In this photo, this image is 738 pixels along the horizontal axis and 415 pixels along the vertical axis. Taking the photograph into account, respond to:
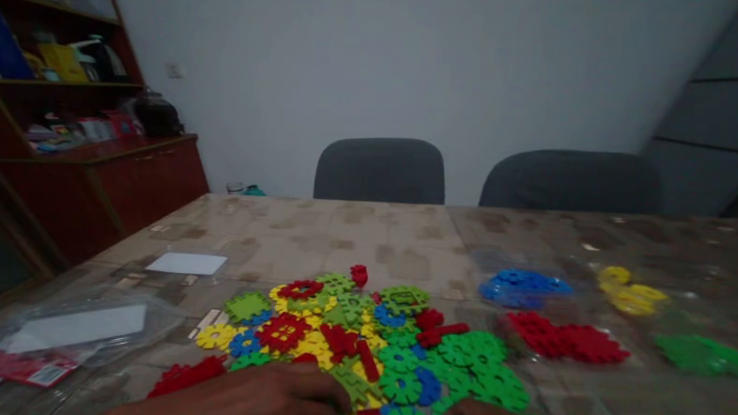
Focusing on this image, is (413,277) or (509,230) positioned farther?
(509,230)

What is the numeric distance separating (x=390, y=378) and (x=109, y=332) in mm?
313

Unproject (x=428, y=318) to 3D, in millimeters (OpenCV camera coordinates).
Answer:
(69, 176, 358)

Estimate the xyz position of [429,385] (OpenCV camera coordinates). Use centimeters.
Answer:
(5.7, 22.6, 28.3)

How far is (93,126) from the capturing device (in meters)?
1.36

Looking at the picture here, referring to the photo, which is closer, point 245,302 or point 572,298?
point 245,302

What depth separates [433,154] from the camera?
0.94m

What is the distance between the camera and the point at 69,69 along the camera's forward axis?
46.61 inches

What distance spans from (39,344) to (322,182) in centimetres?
77.4

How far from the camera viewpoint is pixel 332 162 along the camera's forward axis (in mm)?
941

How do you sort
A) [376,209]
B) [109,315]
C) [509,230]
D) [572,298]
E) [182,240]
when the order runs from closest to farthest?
1. [109,315]
2. [572,298]
3. [182,240]
4. [509,230]
5. [376,209]

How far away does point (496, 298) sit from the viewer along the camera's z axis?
419mm

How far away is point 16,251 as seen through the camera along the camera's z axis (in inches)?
46.72

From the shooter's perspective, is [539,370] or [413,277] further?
[413,277]

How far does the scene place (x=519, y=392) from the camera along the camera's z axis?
0.945 ft

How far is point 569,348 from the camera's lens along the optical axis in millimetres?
328

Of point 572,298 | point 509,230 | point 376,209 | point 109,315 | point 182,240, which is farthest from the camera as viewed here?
point 376,209

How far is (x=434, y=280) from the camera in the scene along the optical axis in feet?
1.49

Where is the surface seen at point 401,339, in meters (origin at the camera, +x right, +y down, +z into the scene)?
(0.034, 0.195, 0.327)

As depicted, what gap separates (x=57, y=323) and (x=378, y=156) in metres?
0.83

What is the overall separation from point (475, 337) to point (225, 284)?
34.5 centimetres

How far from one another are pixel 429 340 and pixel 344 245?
266 millimetres

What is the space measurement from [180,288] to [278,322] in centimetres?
17.8
